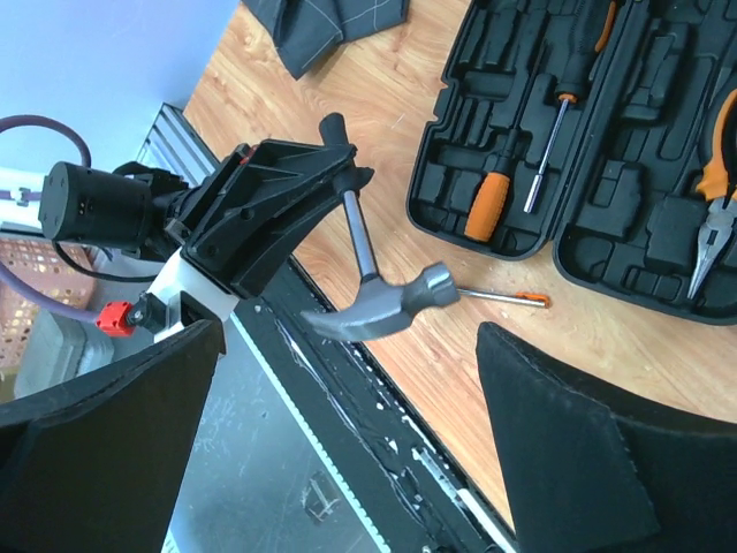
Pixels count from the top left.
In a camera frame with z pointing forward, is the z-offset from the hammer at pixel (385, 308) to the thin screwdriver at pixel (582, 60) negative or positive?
positive

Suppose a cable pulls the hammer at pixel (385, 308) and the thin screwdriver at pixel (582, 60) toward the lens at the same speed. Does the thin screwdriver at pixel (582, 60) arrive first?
no

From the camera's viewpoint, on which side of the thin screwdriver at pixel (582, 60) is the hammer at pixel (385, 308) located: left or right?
left

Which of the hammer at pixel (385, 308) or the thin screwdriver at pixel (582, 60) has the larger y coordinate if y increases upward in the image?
the thin screwdriver

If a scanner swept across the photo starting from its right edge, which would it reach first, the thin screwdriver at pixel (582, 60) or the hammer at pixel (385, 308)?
the thin screwdriver

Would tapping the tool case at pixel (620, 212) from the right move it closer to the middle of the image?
yes

